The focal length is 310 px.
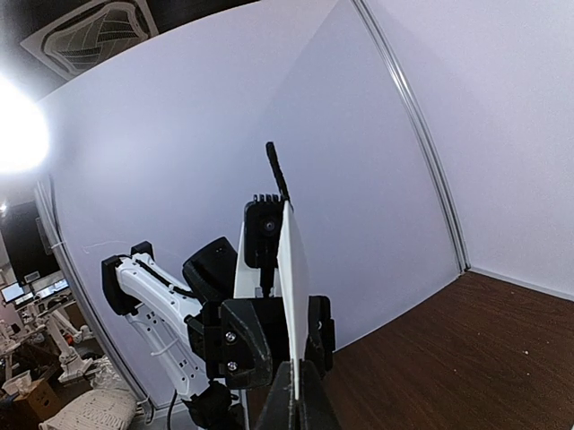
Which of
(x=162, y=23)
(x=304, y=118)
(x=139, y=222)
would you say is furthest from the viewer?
(x=162, y=23)

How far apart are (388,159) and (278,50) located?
40.9 cm

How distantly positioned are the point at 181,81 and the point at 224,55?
0.413ft

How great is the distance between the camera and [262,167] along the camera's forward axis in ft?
2.357

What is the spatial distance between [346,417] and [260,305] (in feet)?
1.399

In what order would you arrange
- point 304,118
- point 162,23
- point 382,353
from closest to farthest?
point 382,353 → point 304,118 → point 162,23

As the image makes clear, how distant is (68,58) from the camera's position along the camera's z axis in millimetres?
1679

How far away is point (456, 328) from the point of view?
0.575 m

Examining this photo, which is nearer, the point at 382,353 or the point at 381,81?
the point at 382,353

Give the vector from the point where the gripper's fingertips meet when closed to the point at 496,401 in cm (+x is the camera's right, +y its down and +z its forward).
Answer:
(32.5, 24.7, 25.1)

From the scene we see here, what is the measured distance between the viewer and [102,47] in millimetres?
1862

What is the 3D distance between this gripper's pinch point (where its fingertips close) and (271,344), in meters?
0.129

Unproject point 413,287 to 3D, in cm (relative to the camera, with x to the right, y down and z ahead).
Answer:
(34.8, 21.2, 80.7)

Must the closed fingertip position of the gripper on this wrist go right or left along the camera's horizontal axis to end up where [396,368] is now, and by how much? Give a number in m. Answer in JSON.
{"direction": "right", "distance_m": 0.216}

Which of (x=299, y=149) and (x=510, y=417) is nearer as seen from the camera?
(x=510, y=417)

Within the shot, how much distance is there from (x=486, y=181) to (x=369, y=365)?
1.689 feet

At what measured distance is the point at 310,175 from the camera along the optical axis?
0.740 m

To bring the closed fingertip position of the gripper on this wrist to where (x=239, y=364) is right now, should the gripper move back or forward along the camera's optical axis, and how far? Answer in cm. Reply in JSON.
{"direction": "forward", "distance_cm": 9.9}

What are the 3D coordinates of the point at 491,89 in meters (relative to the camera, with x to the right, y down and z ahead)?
(0.421, -0.260, 0.506)

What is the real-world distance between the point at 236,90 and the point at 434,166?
574mm

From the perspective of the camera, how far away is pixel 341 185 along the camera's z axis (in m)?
0.755

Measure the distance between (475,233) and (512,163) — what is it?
265mm

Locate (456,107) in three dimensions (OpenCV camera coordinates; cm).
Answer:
(40.2, -25.5, 63.4)

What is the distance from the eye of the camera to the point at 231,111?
69.9 centimetres

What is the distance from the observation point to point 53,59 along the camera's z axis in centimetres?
155.2

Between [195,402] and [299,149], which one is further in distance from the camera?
[299,149]

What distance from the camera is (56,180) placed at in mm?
619
